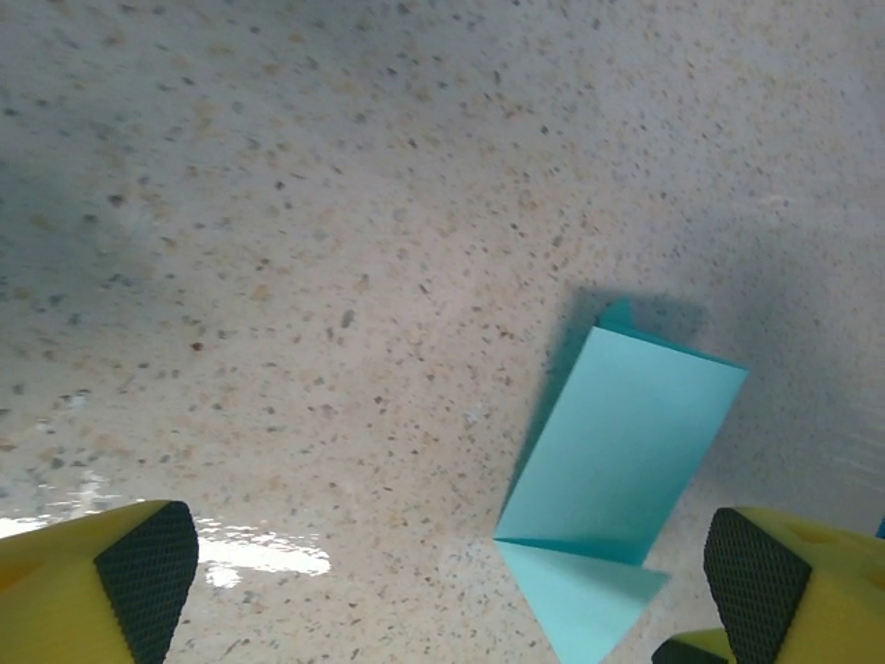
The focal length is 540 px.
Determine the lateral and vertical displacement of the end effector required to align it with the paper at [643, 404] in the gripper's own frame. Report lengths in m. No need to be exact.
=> right: 0.08, down: 0.05
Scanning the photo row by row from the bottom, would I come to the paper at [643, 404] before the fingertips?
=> no
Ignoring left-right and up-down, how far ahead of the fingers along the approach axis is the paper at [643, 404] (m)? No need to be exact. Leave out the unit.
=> 0.11
